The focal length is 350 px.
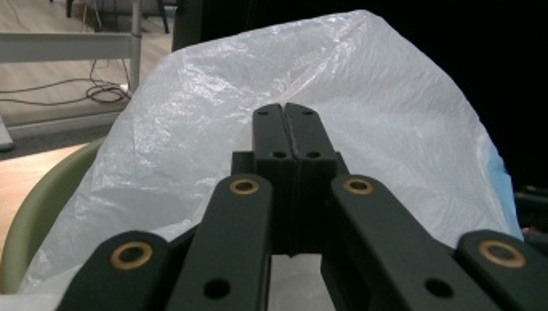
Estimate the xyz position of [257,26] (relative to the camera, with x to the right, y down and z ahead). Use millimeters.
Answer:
(-77, -587, 1560)

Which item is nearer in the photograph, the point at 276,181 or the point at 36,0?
the point at 276,181

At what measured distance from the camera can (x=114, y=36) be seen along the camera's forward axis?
183.5 centimetres

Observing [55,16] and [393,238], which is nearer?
[393,238]

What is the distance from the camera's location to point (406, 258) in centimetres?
5.7

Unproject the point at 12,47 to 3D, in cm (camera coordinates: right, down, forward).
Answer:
(-119.3, -49.2, 151.2)

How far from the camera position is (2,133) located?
4.745 feet

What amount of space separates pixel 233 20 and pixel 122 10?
1.21m

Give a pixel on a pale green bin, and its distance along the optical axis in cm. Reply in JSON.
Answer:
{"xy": [42, 209], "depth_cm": 16.0}

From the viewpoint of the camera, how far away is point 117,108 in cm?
194.6

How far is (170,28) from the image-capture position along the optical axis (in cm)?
360.6

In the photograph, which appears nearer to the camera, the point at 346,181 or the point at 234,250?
the point at 234,250

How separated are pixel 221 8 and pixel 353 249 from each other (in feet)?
5.74

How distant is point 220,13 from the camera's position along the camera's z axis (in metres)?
1.65

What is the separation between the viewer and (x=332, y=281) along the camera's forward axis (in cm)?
8.2

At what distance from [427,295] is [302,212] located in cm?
4.4

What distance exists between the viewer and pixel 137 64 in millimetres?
1990

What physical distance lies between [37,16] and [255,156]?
3.83 metres
